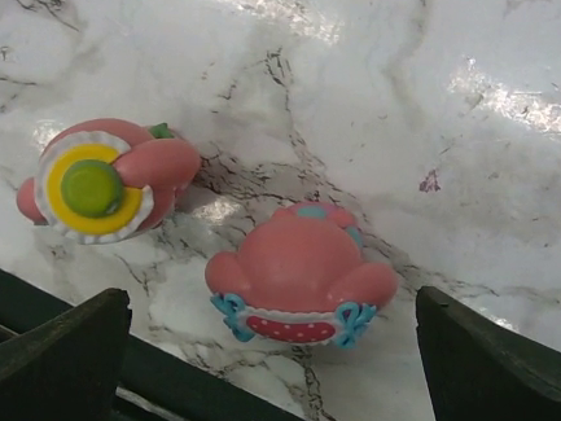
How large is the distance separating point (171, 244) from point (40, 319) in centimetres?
7.3

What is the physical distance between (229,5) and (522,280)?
14.6cm

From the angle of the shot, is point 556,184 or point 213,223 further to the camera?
point 213,223

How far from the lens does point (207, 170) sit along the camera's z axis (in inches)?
7.77

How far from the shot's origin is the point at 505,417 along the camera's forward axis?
0.277ft

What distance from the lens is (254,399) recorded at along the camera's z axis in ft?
0.689

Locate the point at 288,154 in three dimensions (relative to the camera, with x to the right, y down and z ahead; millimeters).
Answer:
(3, -21, 191)

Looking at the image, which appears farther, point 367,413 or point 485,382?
point 367,413

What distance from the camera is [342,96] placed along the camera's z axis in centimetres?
18.4

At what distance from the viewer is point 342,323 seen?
0.141 meters

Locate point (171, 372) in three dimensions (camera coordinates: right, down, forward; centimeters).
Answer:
(-4.7, 6.9, 21.6)

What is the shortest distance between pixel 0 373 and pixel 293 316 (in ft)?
0.248

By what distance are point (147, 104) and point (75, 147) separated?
56mm

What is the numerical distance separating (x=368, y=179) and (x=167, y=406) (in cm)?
13.1

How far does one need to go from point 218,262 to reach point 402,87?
3.50 inches

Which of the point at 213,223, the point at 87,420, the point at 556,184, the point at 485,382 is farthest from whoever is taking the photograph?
the point at 213,223

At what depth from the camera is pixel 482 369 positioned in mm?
95

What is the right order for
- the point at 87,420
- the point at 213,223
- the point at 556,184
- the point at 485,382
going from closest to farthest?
the point at 485,382 < the point at 87,420 < the point at 556,184 < the point at 213,223

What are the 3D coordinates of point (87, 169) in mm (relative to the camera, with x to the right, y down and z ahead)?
(-54, -11, 143)

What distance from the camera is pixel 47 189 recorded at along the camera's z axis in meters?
0.146

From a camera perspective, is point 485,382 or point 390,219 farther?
point 390,219

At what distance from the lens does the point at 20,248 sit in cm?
21.7

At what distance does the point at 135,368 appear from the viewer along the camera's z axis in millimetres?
218
